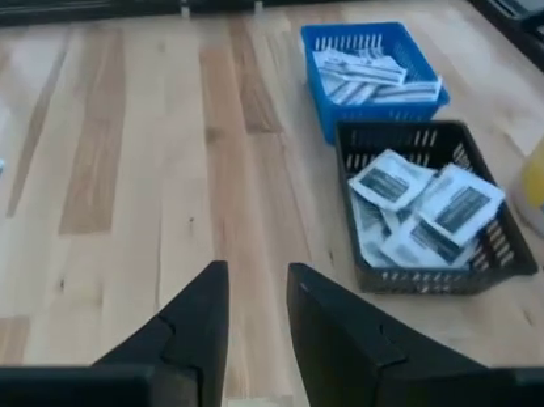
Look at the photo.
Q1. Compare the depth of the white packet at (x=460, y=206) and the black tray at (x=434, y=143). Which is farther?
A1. black tray

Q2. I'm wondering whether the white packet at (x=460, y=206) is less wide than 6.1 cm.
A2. Yes

